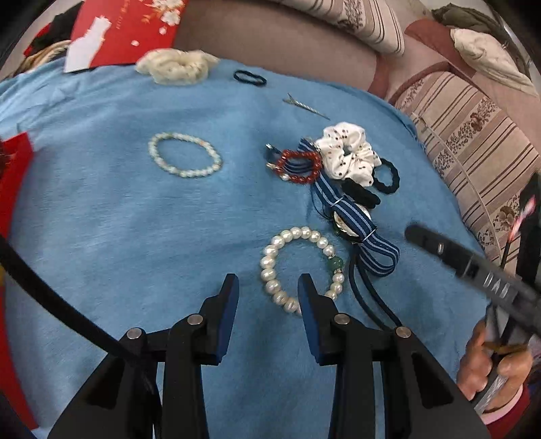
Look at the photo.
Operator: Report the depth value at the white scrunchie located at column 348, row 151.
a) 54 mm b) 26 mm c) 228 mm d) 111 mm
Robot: c
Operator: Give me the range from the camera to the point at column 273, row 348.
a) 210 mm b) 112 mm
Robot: b
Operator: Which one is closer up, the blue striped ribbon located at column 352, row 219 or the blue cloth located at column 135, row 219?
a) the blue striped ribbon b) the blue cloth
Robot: b
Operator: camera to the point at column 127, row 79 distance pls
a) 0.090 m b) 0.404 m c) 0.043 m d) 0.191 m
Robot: d
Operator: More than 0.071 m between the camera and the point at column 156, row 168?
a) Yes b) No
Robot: a
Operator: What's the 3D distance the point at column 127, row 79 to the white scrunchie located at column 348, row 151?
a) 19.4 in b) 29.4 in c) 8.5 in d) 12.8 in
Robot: d
